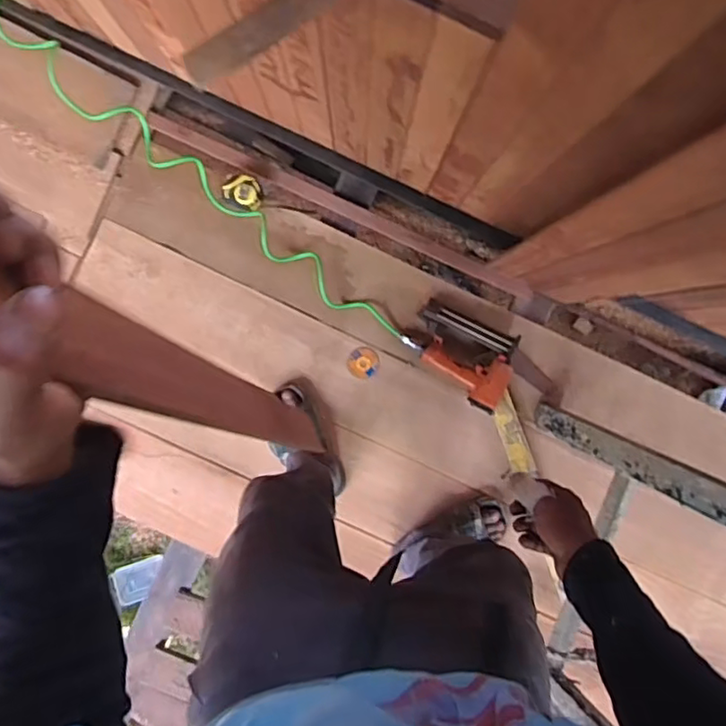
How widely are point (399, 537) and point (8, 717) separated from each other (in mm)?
1130

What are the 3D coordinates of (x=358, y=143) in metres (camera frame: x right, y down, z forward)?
(-0.007, -0.393, 1.098)

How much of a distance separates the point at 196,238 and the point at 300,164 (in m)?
0.298

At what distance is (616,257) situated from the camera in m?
0.856

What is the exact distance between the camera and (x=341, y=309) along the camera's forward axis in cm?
132.6

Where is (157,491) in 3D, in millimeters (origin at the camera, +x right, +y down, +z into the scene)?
(-454, 284, 1353)

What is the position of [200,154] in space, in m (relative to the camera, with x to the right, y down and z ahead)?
(-0.350, -0.449, 1.321)

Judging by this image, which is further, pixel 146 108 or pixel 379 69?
pixel 146 108

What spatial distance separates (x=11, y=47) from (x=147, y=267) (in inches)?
19.83

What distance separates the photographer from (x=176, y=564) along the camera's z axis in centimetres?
136.3

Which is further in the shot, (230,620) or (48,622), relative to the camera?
(230,620)

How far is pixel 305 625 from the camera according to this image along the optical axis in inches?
26.03

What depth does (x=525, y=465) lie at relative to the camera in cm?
135.1

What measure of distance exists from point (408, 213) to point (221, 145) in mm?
434

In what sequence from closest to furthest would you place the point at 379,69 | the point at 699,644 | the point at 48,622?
the point at 48,622 < the point at 379,69 < the point at 699,644

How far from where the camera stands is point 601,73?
22.32 inches

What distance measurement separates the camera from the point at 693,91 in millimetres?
523

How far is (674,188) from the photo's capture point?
57.1cm

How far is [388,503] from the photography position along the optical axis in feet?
4.547

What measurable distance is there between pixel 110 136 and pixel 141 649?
3.670ft

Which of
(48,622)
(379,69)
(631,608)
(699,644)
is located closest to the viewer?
(48,622)

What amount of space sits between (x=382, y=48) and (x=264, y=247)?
0.619 meters

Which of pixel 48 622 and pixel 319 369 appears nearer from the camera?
pixel 48 622
